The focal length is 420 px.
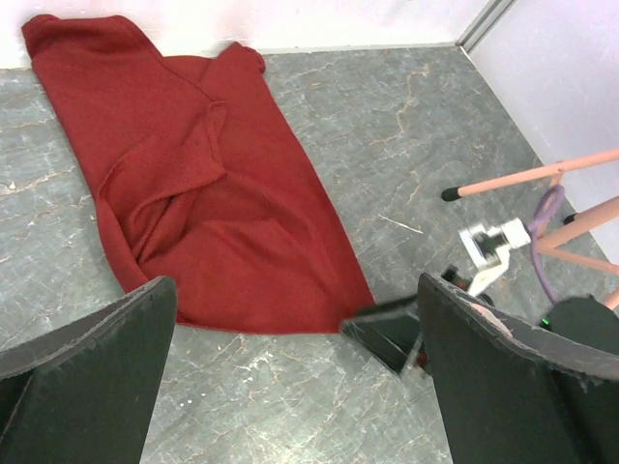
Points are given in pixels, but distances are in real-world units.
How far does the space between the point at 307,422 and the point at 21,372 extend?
0.38 meters

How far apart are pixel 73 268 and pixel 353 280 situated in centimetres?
29.9

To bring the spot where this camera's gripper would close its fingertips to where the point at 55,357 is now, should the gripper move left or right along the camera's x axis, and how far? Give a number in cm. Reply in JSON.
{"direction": "left", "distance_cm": 4.3}

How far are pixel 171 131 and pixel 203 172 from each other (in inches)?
2.74

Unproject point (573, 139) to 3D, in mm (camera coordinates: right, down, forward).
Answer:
(469, -164, 748)

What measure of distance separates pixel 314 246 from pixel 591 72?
0.59 meters

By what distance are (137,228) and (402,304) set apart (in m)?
0.28

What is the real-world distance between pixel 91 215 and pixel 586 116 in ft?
2.58

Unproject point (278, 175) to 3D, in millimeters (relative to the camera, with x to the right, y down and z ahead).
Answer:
(-38, -69, 507)

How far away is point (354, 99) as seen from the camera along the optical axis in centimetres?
64.8

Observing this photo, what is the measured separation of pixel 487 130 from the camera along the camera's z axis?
744mm

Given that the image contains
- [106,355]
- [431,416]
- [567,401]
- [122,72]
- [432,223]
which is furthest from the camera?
[432,223]

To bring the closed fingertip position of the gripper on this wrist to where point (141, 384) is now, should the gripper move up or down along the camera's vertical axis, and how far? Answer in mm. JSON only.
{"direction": "down", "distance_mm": 23}

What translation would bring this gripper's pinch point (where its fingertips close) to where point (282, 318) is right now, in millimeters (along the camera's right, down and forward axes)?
(-23, 74, 298)

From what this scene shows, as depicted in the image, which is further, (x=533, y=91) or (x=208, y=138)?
(x=533, y=91)

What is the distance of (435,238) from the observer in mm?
584

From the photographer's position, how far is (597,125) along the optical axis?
0.71m

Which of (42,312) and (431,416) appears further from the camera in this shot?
(431,416)

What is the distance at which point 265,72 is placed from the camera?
0.60 m

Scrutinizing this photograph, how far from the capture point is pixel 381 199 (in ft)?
1.89

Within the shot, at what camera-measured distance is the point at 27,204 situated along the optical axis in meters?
0.40

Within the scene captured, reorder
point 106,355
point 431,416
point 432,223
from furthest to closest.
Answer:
point 432,223 > point 431,416 > point 106,355

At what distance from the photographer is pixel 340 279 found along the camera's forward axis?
1.618 feet

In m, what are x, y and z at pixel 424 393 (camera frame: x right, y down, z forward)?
(0.129, 0.183, 0.472)

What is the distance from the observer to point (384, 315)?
415 mm

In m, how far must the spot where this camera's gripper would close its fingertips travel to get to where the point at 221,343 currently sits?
0.29

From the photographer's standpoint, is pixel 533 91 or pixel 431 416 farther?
pixel 533 91
